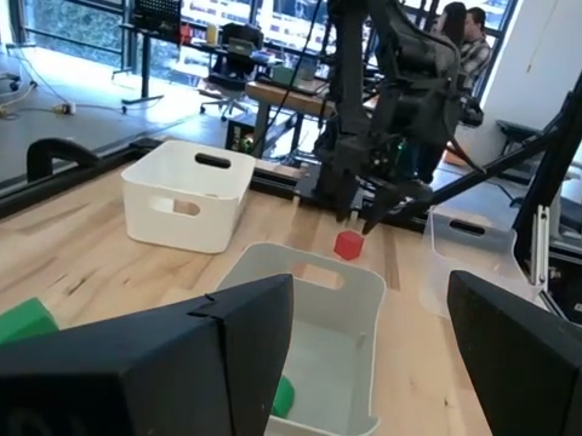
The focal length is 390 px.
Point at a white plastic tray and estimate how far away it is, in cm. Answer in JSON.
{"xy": [181, 200], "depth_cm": 45.8}
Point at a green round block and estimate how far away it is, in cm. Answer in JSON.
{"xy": [289, 397], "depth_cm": 31.7}
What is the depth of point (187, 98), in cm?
434.1
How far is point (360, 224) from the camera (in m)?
0.70
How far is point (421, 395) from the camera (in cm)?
37.2
